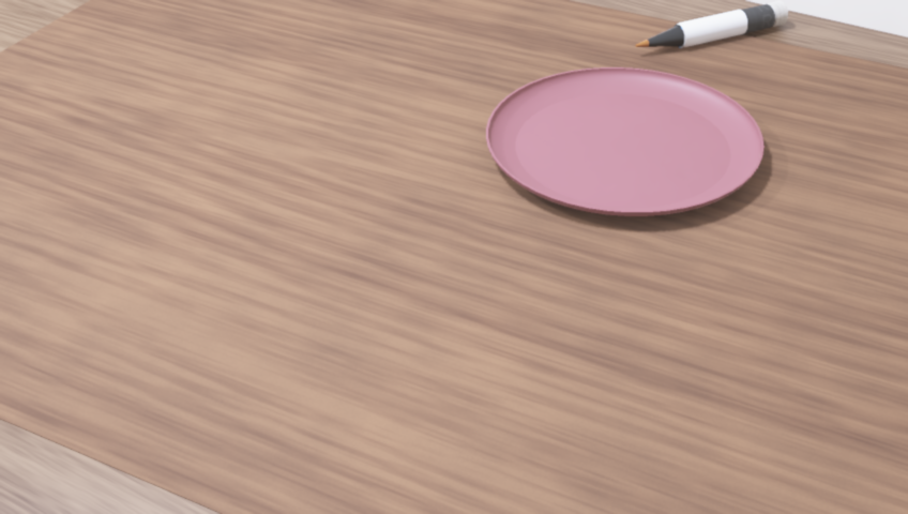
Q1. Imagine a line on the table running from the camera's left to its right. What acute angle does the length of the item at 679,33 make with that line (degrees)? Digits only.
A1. 23

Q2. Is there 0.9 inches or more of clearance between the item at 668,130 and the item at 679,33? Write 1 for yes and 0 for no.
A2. 1

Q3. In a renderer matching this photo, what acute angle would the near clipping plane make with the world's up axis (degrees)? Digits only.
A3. 37

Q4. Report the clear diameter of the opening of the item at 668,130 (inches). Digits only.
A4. 5.5

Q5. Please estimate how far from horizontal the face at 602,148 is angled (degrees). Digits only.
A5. 0

